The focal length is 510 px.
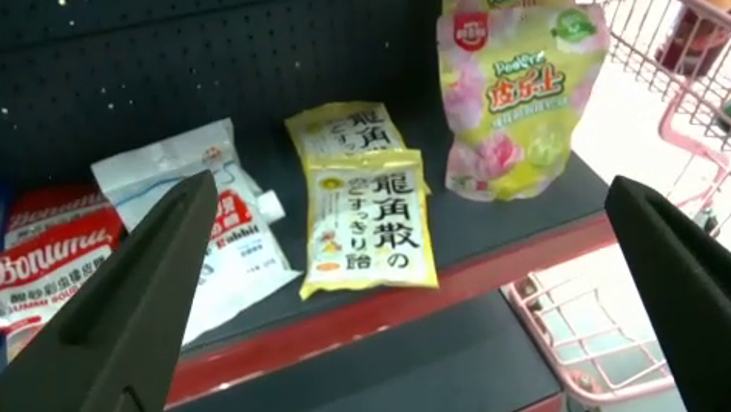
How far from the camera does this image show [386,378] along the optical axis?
821mm

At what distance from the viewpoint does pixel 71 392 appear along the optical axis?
0.070 meters

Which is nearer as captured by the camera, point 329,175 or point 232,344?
point 232,344

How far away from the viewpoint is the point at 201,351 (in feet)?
1.483

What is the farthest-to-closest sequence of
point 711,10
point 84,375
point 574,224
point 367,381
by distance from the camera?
1. point 367,381
2. point 574,224
3. point 711,10
4. point 84,375

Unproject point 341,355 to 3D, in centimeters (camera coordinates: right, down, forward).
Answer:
(-4.0, 25.3, 84.6)

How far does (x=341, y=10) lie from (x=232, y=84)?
0.509 feet

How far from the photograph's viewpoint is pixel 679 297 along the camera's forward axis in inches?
3.81

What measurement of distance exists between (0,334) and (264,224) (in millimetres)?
257

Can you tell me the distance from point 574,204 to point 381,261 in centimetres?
24.2

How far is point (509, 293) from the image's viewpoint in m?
0.909

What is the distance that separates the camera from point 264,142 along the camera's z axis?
2.107 feet

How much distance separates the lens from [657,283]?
10.6 cm

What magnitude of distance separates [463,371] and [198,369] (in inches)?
19.99

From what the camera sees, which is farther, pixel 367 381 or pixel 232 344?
pixel 367 381

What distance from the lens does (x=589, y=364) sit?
85.8 centimetres

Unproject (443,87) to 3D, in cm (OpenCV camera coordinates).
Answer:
(7.5, -11.5, 49.2)

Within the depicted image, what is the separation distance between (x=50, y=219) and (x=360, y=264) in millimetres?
337

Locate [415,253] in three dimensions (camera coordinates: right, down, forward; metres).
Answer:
(0.049, 0.047, 0.491)

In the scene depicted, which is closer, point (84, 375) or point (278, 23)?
point (84, 375)

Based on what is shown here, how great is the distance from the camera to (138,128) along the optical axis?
59.7 centimetres

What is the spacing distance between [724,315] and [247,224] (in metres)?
0.454

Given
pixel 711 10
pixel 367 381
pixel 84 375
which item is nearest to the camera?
pixel 84 375
